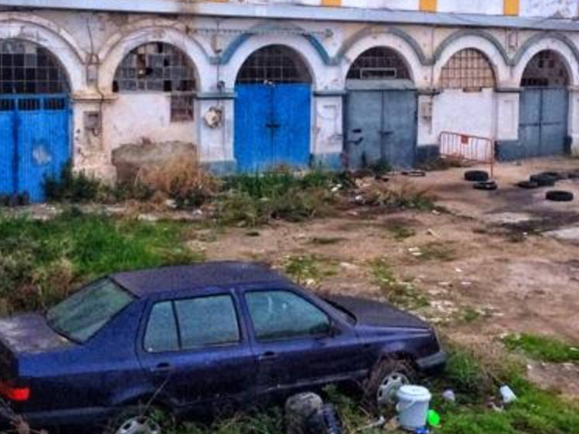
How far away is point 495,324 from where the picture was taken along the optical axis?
1159 cm

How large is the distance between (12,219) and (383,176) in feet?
31.2

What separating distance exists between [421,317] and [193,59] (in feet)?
35.9

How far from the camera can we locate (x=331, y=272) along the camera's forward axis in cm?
1400

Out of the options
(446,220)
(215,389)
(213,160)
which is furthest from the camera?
(213,160)

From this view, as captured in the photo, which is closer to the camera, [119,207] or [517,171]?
[119,207]

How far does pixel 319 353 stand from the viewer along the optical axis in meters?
8.24

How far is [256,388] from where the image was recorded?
798 centimetres

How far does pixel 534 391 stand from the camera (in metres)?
9.25

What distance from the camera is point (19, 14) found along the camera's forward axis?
18833 mm

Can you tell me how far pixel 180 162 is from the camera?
20.1m

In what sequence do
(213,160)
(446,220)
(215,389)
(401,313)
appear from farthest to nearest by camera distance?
(213,160)
(446,220)
(401,313)
(215,389)

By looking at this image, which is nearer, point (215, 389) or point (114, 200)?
point (215, 389)

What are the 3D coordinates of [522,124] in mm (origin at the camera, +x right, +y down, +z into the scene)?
(6291, -2489, 26797)

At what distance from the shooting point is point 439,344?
9.18m

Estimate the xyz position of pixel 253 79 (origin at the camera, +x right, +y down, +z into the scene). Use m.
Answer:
(-0.80, -3.04, 22.25)

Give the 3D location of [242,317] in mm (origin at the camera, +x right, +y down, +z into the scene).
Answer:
(-374, 803, 8042)

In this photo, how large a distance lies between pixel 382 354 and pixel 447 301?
4107 millimetres

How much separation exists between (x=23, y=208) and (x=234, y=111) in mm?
5118

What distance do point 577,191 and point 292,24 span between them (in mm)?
7233

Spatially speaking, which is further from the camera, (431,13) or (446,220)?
(431,13)

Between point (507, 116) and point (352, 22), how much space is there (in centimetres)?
568

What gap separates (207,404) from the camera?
7842 mm
